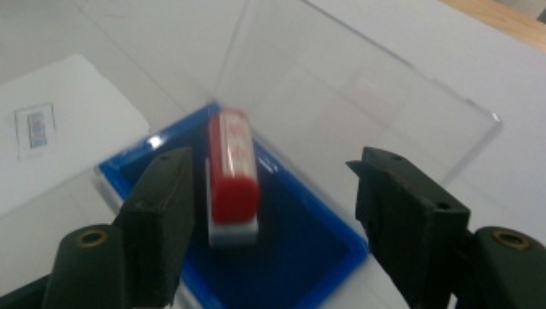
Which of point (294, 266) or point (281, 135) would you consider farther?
point (281, 135)

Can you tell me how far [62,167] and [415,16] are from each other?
0.340m

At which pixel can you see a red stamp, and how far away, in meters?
(231, 175), 0.138 meters

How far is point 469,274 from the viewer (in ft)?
0.232

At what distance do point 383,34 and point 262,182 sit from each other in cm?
21.2

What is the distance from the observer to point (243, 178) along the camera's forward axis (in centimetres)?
13.9

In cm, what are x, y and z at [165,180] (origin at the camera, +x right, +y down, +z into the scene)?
(-2.5, 0.6, 8.1)

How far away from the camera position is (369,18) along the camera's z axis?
346mm

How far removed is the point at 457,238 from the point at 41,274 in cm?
18.5

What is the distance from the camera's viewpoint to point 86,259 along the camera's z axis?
5.9cm

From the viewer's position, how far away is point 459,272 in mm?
74

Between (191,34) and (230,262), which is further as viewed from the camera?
(191,34)

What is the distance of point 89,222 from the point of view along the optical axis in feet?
0.610

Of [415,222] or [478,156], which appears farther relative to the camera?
[478,156]

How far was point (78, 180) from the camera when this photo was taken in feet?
0.655

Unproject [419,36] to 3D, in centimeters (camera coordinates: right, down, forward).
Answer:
(13.4, -10.9, 33.5)

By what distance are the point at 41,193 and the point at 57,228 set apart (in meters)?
0.026

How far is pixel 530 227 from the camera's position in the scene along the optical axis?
8.81 inches

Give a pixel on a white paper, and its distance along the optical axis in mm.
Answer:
(0,156), 201 mm
